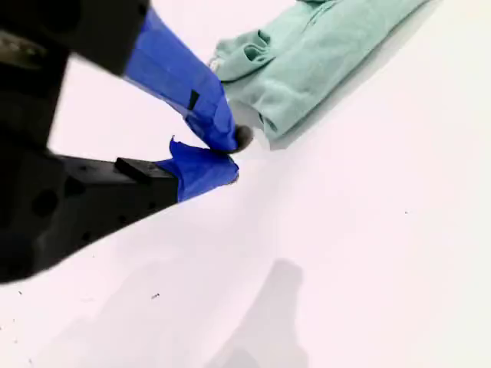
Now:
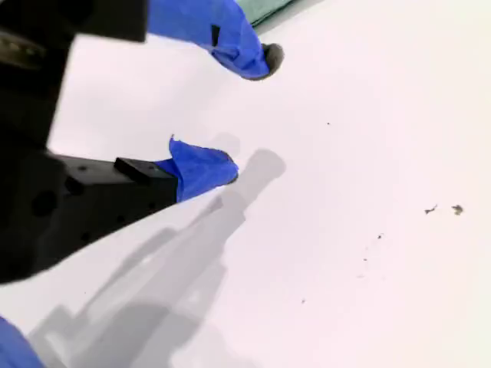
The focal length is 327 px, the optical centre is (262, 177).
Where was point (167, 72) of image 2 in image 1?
[226, 192]
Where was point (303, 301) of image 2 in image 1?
out of view
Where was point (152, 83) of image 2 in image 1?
[214, 205]
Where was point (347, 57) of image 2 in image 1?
[401, 156]
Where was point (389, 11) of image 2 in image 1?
[428, 106]
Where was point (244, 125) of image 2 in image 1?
[313, 241]
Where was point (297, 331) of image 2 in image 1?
out of view
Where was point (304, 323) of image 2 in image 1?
out of view
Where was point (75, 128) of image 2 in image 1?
[151, 261]
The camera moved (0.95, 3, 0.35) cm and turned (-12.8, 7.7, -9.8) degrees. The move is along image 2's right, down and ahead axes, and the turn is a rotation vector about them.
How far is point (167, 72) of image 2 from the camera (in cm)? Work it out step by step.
Same point in image 1: (226, 192)
Lens distortion: too large to triangulate
Depth by eye ≈ 22.0 cm
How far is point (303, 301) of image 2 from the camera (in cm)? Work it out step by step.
Same point in image 1: out of view, so can't triangulate
Depth by eye ≈ 11.1 cm
